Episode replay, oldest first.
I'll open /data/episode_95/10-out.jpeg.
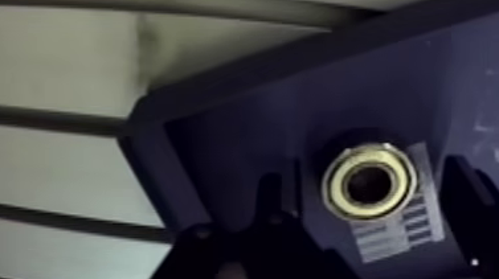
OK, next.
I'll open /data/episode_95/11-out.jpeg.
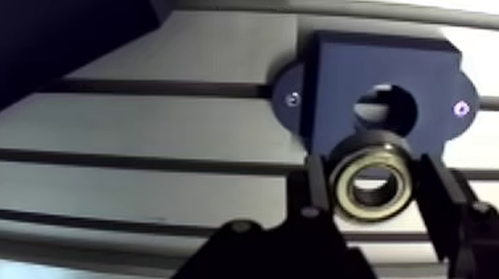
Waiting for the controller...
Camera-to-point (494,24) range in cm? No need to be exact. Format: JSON {"estimate_cm": 26}
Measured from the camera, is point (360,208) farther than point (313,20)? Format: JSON {"estimate": false}
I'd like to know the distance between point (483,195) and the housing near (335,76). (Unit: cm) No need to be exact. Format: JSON {"estimate_cm": 14}
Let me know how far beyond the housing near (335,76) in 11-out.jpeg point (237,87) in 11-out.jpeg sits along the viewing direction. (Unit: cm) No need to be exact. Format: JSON {"estimate_cm": 4}
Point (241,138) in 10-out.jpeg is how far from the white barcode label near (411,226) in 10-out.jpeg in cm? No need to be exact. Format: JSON {"estimate_cm": 8}
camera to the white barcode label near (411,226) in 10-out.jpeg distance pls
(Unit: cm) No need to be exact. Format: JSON {"estimate_cm": 20}
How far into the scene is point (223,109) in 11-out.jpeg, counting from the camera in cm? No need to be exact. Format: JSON {"estimate_cm": 29}
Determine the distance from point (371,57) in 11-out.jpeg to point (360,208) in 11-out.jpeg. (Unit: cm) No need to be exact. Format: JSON {"estimate_cm": 10}
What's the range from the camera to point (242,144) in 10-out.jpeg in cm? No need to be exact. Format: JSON {"estimate_cm": 18}
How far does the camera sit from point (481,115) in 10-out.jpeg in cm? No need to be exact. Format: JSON {"estimate_cm": 17}
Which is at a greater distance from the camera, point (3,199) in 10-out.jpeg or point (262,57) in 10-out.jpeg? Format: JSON {"estimate": "point (3,199) in 10-out.jpeg"}
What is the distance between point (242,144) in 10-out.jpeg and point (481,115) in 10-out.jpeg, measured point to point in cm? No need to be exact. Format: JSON {"estimate_cm": 9}
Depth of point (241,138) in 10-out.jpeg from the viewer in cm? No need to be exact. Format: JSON {"estimate_cm": 18}
